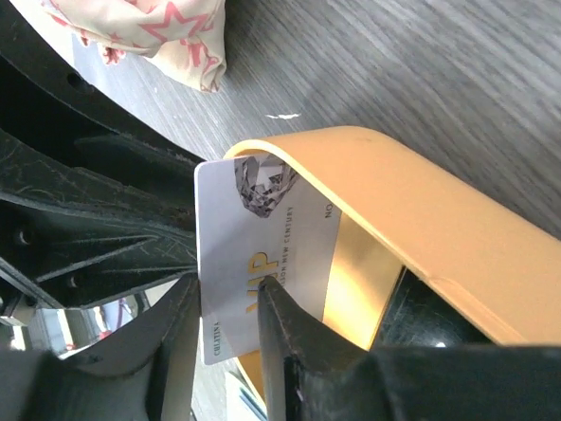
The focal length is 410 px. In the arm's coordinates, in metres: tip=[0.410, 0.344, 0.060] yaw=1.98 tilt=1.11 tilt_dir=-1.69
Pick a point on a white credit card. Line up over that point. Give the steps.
White credit card: pixel (264, 236)
Where the gripper would land: (324, 254)
Offset right in the picture ≈ 0.016 m (measured parallel to the ground, though from here the point appears left of the landing spot)
Offset up in the picture ≈ 0.022 m
Picture right, in the arm's axes = (cos(yaw), sin(yaw)) = (cos(1.98), sin(1.98)) = (-0.398, 0.917)
Picture up, in the arm's axes = (-sin(yaw), cos(yaw)) = (-0.917, -0.398)
Move = offset right × picture right + offset up × picture up = 0.016 × (-0.398, 0.917) + 0.022 × (-0.917, -0.398) = (-0.027, 0.006) m
Target = tip + move = (0.410, 0.344) + (-0.027, 0.006) = (0.383, 0.350) m
Distance to move = √((-0.027)² + 0.006²) = 0.028 m
Lined up to begin with (within 0.02 m)? 0.028 ≥ 0.02, so no
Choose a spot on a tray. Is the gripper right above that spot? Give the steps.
Tray: pixel (446, 236)
Where the gripper would land: (324, 254)
Offset right in the picture ≈ 0.071 m
Offset up in the picture ≈ 0.043 m
Picture right, in the arm's axes = (cos(yaw), sin(yaw)) = (cos(1.98), sin(1.98)) = (-0.398, 0.917)
Picture up, in the arm's axes = (-sin(yaw), cos(yaw)) = (-0.917, -0.398)
Move = offset right × picture right + offset up × picture up = 0.071 × (-0.398, 0.917) + 0.043 × (-0.917, -0.398) = (-0.068, 0.048) m
Target = tip + move = (0.410, 0.344) + (-0.068, 0.048) = (0.342, 0.392) m
Distance to move = √((-0.068)² + 0.048²) = 0.083 m
Lined up (within 0.02 m)? 0.083 ≥ 0.02, so no
